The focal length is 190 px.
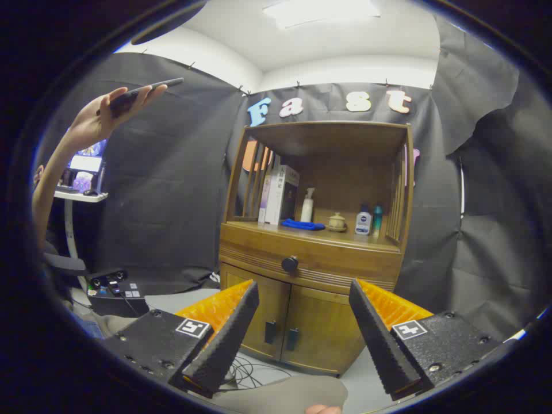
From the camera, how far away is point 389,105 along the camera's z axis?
948 millimetres

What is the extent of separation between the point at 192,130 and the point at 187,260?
3.806ft

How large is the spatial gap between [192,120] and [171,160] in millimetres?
410

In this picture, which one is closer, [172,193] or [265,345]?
[265,345]

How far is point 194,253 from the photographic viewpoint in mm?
1382

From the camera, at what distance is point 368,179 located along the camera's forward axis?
75.3 cm

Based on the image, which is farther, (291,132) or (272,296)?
(291,132)

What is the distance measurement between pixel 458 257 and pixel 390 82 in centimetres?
150.9

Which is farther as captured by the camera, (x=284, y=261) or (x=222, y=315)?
(x=284, y=261)

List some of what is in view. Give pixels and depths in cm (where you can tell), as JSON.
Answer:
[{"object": "monitor", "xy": [93, 163]}, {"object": "small lidded pot", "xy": [337, 222], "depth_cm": 73.2}, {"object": "dark round knob", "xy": [290, 263], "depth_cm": 46.1}, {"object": "pump bottle", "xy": [309, 206], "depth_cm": 81.6}, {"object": "wooden cabinet", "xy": [315, 241], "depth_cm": 47.8}, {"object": "black box", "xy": [117, 290]}]

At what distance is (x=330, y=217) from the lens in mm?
745

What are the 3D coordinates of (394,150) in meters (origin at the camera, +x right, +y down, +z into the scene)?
(0.421, -0.248, 0.564)

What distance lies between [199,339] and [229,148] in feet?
5.351

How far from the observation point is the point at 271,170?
83.4 centimetres

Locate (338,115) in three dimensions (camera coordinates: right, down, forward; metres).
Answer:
(0.408, -0.748, 1.122)

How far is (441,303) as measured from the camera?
1.974ft

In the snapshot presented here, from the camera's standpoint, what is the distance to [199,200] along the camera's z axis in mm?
1382

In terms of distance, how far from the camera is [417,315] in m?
0.067
